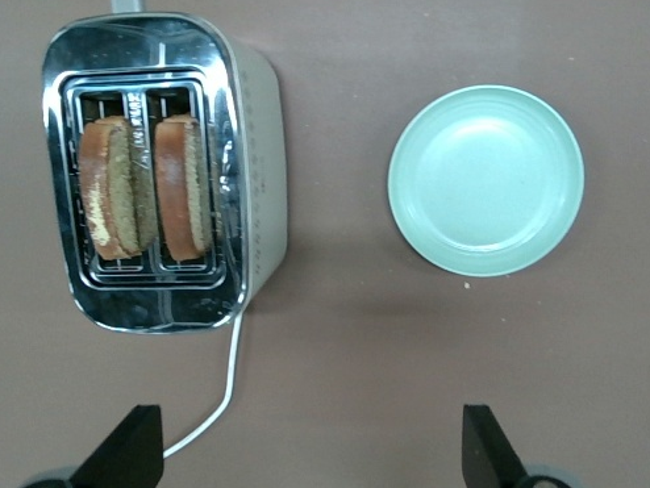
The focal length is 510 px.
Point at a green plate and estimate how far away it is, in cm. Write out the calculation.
Position in the image: (487, 170)
Edges: (388, 180), (583, 180)
Span in the image = 583 - 388 = 195 px
Real span ≈ 20.0 cm
Distance from the camera = focal length × real span / span in the image = 510 × 20.0 / 195 = 52.3 cm
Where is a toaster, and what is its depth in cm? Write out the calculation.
Position in the image: (138, 65)
Edges: (152, 12), (184, 331)
Span in the image = √((184 - 152)² + (331 - 12)²) = 321 px
Real span ≈ 24.5 cm
Distance from the camera = focal length × real span / span in the image = 510 × 24.5 / 321 = 38.9 cm
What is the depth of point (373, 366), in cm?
59.9
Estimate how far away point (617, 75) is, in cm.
52.2
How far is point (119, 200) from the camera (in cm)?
36.4
